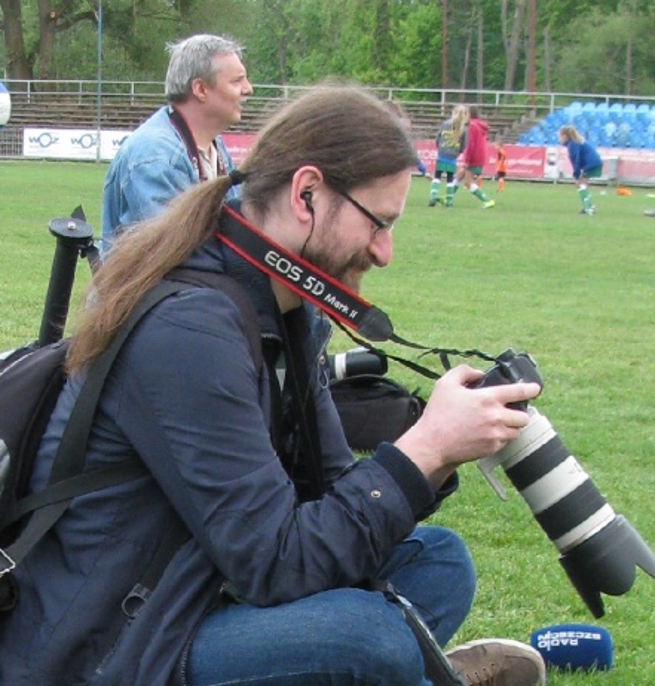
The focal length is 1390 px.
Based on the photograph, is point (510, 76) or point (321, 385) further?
point (510, 76)

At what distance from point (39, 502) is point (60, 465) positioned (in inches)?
3.3

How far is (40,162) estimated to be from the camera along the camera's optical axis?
135 ft

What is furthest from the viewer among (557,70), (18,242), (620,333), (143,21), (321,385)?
(557,70)

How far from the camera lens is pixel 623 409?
284 inches

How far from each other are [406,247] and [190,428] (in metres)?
13.2

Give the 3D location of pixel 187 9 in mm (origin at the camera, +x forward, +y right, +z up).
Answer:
(56816, -5620, 13432)

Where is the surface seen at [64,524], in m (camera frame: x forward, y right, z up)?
(2.77, -0.52, -0.36)

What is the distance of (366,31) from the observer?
78.3 meters

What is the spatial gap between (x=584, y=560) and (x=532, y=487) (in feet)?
0.60

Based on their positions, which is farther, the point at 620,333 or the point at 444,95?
the point at 444,95

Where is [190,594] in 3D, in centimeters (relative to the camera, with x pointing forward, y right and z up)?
(272, -27, -49)

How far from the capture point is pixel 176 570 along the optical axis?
2711 mm

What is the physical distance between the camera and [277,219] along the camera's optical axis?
2802 millimetres

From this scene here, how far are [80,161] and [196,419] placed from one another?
40899mm

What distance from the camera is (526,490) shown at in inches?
112

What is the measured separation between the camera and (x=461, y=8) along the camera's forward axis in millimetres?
76171

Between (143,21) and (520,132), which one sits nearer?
(520,132)

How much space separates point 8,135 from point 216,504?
4383 centimetres

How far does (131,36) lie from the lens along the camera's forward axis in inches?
2273

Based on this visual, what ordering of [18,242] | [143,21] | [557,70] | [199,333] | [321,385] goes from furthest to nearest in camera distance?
[557,70] > [143,21] > [18,242] > [321,385] > [199,333]

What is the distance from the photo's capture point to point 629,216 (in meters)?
23.7

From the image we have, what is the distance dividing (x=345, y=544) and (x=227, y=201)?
767 mm
